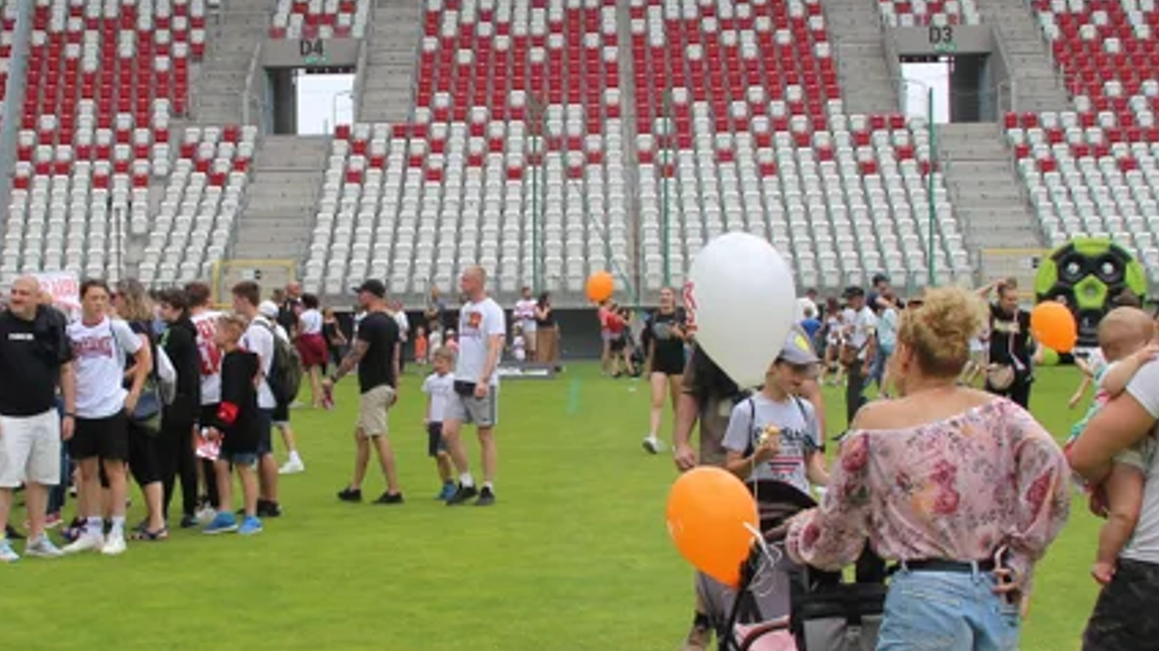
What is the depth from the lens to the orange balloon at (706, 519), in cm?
565.2
